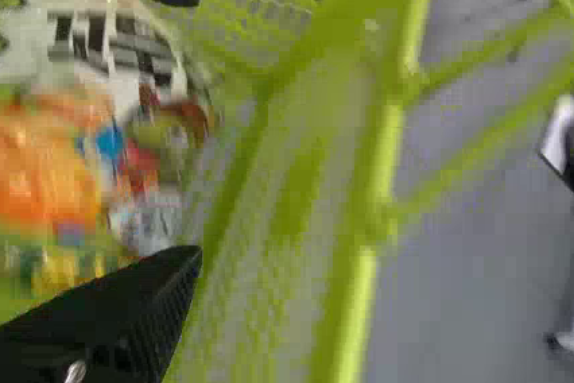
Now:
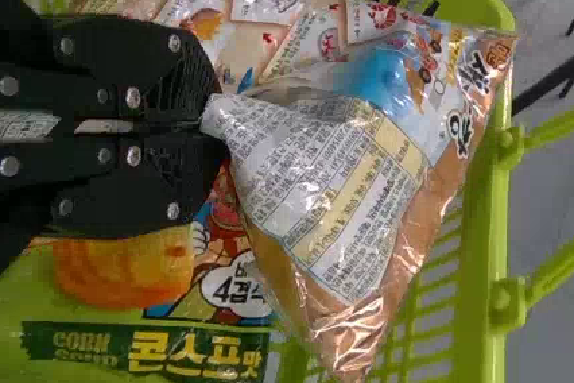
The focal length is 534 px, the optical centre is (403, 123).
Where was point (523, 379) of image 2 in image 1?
[454, 324]
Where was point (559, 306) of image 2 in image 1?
[493, 259]
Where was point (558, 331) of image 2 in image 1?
[490, 281]
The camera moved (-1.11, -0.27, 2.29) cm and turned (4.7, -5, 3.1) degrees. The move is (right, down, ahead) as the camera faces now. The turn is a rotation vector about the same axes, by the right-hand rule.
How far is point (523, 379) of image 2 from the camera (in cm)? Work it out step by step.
Match in image 1: (454, 324)
Lens distortion: small
With the camera's turn undone = (454, 324) rotated by (-4.7, 5, -3.1) degrees = (517, 374)
Disparity in x = 517 - 523 = -6 px, too small to triangulate
Depth ≈ 130.8 cm
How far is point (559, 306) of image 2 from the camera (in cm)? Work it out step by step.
Match in image 1: (493, 259)
Lens distortion: small
With the camera's turn undone = (493, 259) rotated by (-4.7, 5, -3.1) degrees = (553, 303)
Disparity in x = 553 - 559 = -6 px, too small to triangulate
Depth ≈ 147.2 cm
